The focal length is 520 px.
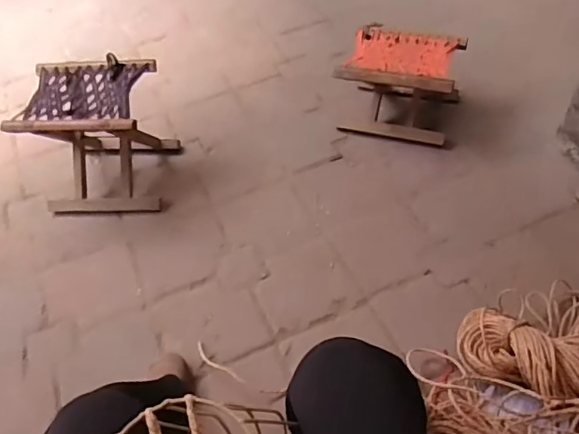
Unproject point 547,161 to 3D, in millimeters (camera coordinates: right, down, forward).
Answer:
(668, -140, 1327)

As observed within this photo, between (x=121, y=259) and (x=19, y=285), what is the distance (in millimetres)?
223

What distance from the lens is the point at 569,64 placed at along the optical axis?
1583 millimetres

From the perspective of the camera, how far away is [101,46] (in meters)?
1.90

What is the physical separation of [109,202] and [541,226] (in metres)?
1.02

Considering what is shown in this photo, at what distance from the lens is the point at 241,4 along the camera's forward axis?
211.1 cm

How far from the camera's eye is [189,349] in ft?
3.33

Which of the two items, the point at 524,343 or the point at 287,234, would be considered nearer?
the point at 524,343

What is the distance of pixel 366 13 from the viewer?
6.356 feet

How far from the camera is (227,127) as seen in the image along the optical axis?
1500mm

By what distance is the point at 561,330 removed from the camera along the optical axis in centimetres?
96.3

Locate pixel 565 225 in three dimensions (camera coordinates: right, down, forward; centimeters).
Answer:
(62.2, 2.0, 114.8)

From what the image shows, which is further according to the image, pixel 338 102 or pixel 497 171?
pixel 338 102

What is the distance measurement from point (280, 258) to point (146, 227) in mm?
340

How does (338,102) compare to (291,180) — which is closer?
(291,180)

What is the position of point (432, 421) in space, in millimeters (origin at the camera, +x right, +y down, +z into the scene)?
(222, 316, 777)

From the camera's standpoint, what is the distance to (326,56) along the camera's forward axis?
175.1 centimetres

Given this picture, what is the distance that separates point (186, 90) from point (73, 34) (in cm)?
60.6

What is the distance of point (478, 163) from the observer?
52.03 inches

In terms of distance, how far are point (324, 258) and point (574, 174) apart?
0.68 meters

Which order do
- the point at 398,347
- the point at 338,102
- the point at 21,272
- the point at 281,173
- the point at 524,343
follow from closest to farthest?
1. the point at 524,343
2. the point at 398,347
3. the point at 21,272
4. the point at 281,173
5. the point at 338,102

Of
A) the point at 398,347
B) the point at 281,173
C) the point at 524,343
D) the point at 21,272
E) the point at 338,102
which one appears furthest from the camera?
the point at 338,102

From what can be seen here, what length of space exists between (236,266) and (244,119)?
0.52 m
